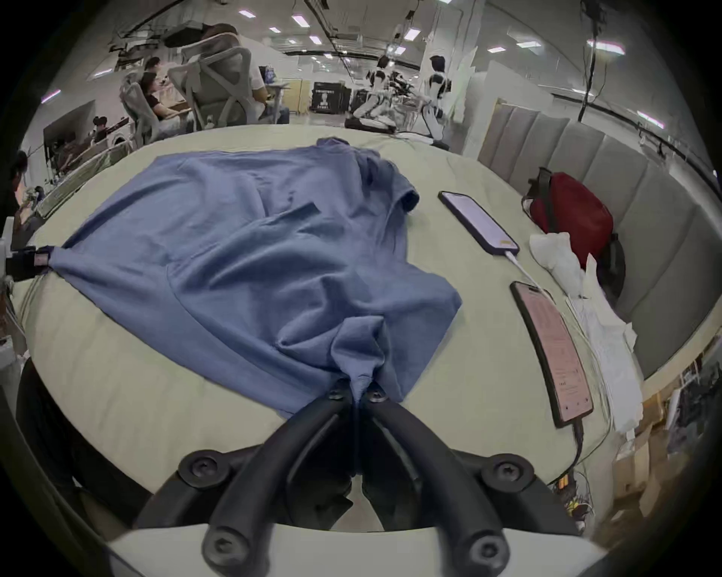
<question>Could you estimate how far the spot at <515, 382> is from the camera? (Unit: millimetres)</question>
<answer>Around 128 millimetres.</answer>
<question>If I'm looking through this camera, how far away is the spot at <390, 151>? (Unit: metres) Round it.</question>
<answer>Around 0.52 metres.</answer>
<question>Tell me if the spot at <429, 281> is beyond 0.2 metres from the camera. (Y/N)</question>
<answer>N.</answer>
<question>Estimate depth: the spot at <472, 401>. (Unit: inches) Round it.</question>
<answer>Around 5 inches.</answer>
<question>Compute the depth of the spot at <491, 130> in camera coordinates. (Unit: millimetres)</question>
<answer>Around 680 millimetres.</answer>
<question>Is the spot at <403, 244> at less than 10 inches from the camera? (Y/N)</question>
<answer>Y.</answer>
